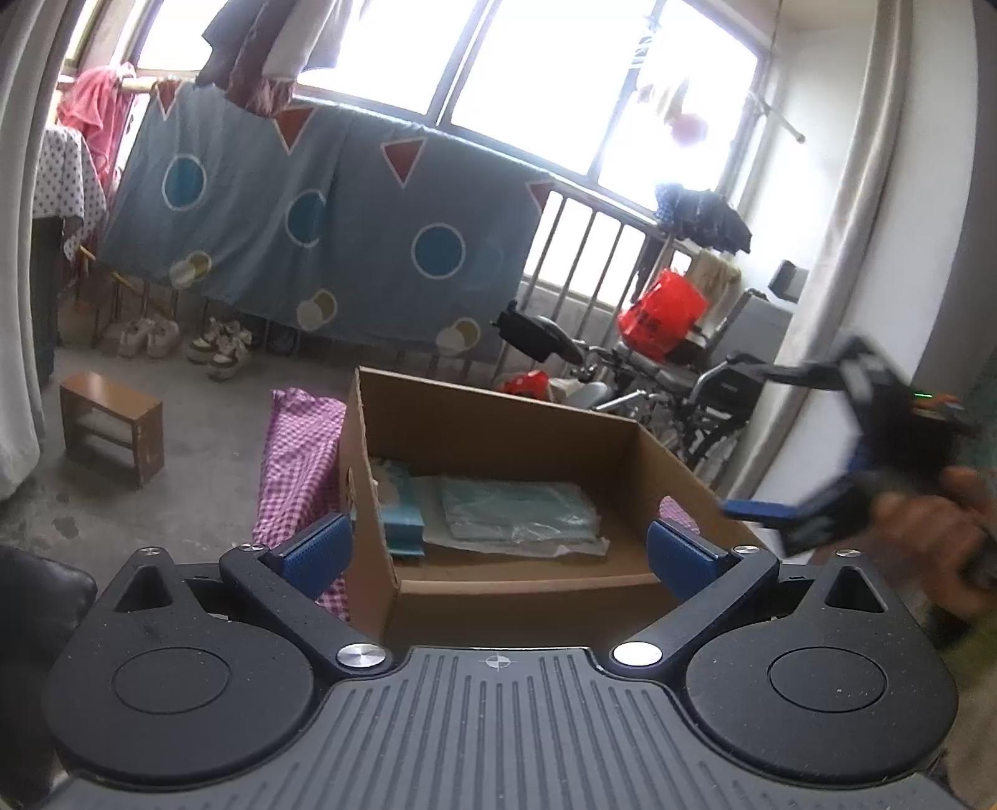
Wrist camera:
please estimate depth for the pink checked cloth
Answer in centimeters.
41.3
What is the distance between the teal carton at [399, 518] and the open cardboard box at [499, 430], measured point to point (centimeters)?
16.7
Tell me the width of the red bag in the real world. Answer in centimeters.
21.7
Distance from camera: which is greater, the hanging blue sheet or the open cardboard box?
hanging blue sheet
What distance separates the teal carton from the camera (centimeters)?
40.3
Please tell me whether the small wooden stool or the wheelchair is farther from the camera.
wheelchair
